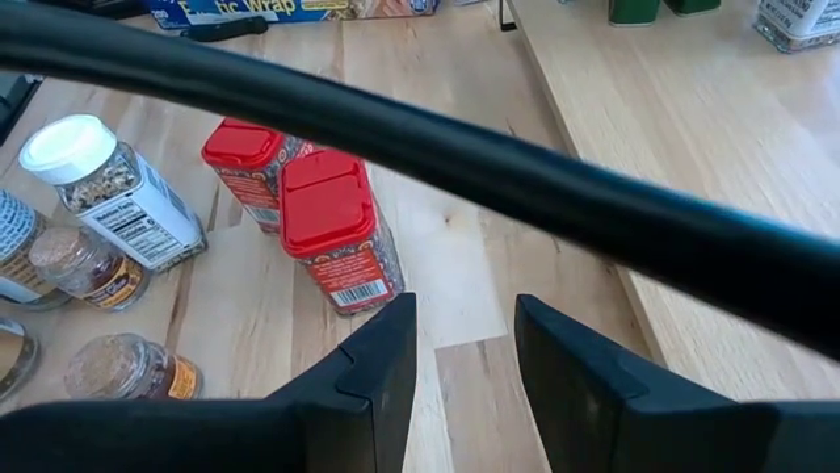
Query: What gripper opening do I need for the tan-lidded seasoning jar at pixel [74, 258], in centimetres? Leave out the unit.
Result: 4.0
Query: Depth-wise, the tan-lidded seasoning jar at pixel [74, 258] or the tan-lidded spice jar at pixel [121, 368]: which comes first?
Result: tan-lidded spice jar
